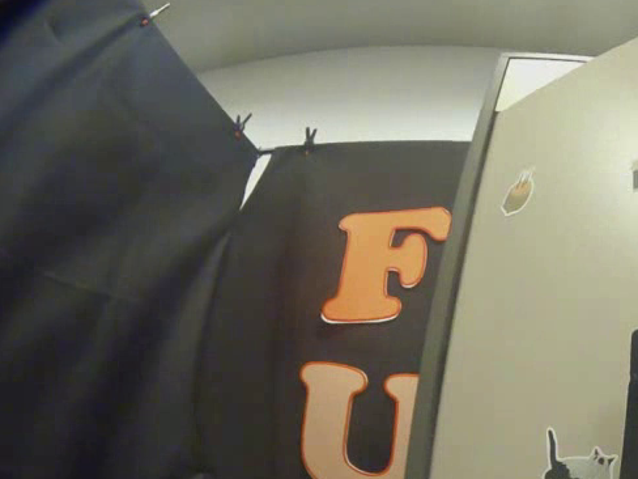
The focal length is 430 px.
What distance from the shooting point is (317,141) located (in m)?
1.196

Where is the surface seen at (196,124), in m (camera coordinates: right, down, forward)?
(-0.311, -0.305, 0.926)

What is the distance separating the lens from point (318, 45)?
2143 mm

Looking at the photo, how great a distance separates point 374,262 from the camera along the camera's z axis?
0.892 m

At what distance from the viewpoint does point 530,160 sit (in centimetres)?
32.4

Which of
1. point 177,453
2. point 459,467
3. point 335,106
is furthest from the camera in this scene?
point 335,106

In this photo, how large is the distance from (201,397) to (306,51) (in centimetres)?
204.7

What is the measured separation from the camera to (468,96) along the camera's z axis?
152.8 centimetres

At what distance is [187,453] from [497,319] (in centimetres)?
75.6

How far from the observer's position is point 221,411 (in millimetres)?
819

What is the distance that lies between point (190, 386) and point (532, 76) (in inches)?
33.42

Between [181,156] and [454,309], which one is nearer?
[454,309]

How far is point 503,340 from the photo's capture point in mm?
254

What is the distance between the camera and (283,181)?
1123mm

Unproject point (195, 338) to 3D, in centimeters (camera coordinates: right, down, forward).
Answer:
(-27.9, 21.2, 86.2)

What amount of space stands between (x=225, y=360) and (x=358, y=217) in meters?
0.459

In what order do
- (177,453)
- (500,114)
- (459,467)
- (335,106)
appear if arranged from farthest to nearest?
(335,106) > (177,453) > (500,114) > (459,467)

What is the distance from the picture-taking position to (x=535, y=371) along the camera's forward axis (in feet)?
0.717

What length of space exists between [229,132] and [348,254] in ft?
1.637

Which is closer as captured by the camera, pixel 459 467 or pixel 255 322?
pixel 459 467

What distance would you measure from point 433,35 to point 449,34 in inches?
3.07

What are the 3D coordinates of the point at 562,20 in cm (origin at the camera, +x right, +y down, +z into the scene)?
(90.4, -123.7, 148.1)
